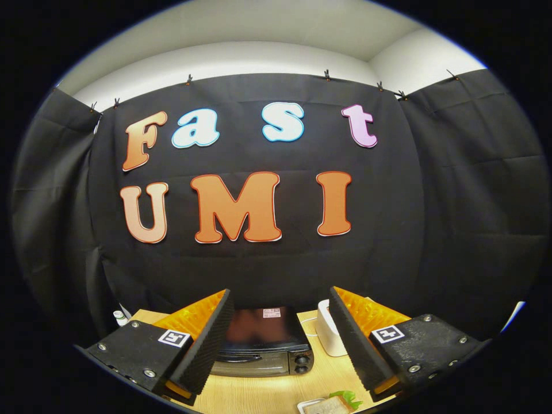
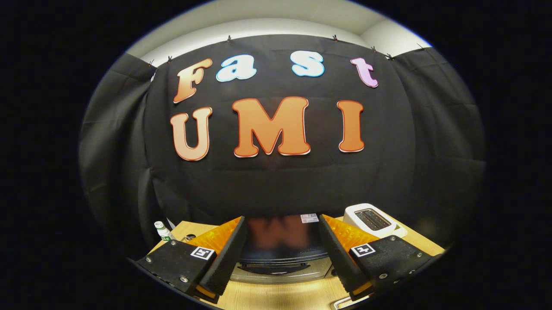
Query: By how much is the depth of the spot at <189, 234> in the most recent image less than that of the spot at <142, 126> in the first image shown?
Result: 24.5 centimeters
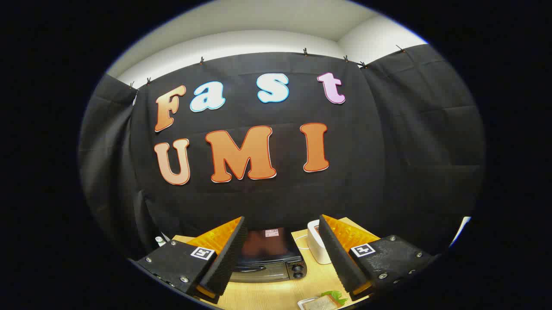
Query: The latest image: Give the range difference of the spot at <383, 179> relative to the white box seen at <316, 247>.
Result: Approx. 40.7 centimeters
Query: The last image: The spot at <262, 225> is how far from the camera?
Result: Approx. 71.4 centimeters
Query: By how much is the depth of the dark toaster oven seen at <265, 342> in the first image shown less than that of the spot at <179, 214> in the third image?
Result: 37.6 centimeters
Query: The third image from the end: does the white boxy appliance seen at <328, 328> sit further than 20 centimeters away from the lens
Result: Yes
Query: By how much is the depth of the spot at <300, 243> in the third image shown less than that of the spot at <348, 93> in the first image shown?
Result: 21.7 centimeters
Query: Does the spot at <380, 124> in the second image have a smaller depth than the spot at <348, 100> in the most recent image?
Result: Yes
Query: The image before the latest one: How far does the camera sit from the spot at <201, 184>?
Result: Approx. 65.9 centimeters
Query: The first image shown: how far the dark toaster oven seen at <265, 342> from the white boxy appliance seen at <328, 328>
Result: Approx. 18.7 centimeters
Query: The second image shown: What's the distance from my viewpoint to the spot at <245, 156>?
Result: Approx. 62.9 centimeters
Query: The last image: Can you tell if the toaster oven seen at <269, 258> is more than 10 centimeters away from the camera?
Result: Yes
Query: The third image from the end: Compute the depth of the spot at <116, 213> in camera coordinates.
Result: Approx. 68.6 centimeters
